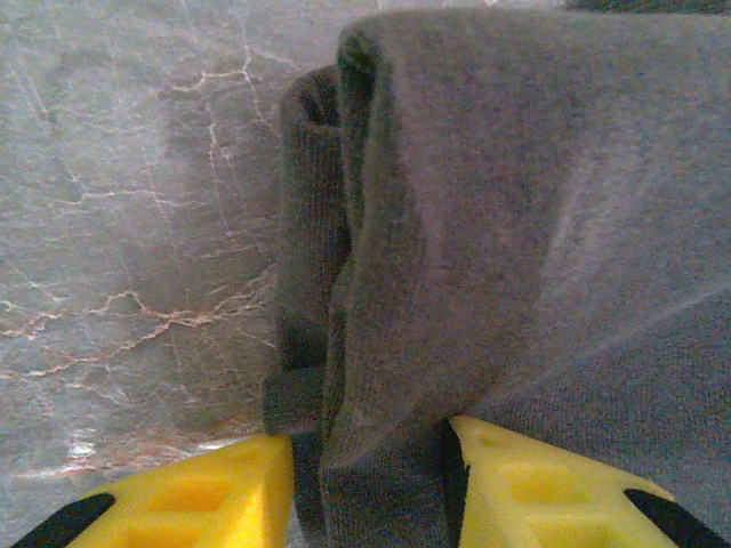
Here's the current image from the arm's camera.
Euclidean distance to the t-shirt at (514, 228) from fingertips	52 millimeters
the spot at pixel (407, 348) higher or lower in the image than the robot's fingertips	higher
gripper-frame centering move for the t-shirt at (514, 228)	27 millimeters to the right / 44 millimeters up
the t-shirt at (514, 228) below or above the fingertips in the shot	above
